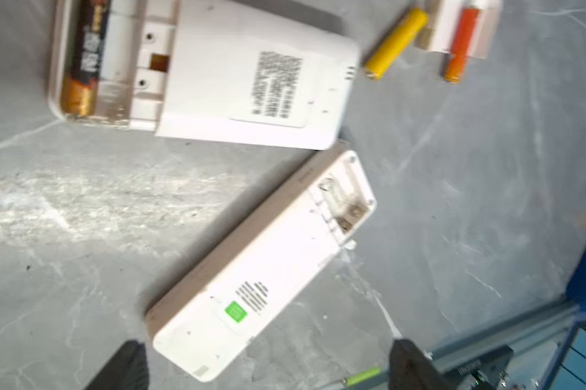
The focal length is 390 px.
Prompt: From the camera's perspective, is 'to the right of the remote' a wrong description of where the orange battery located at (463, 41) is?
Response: no

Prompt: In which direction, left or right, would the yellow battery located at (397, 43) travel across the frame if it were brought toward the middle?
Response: left

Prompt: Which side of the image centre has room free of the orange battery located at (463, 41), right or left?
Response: left

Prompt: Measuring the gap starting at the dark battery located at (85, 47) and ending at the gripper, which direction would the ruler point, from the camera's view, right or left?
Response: right

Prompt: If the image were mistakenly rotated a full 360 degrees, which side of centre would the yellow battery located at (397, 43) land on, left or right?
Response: right

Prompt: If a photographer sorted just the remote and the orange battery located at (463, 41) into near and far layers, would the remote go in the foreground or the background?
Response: the foreground

